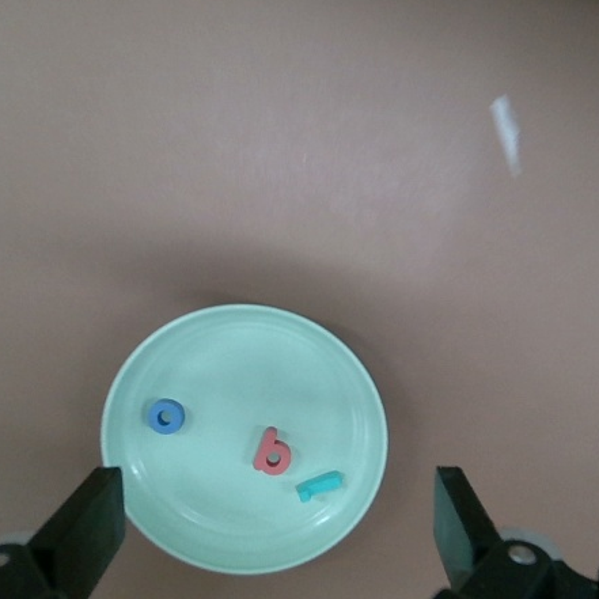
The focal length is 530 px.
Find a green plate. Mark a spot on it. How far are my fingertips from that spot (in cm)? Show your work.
Where the fingertips would meet: at (280, 477), depth: about 16.4 cm
Green plate: at (247, 368), depth: about 38.2 cm
Ahead = object depth - fingertip depth = 38.2 - 16.4 = 21.8 cm
Right of the fingertips: about -3.8 cm
Down from the fingertips: about 0.3 cm
Distance = sqrt(ahead^2 + right^2 + down^2) = sqrt(21.8^2 + (-3.8)^2 + 0.3^2) = 22.1 cm
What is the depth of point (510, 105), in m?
0.365
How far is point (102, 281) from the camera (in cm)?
37.5
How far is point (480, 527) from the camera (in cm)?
11.6
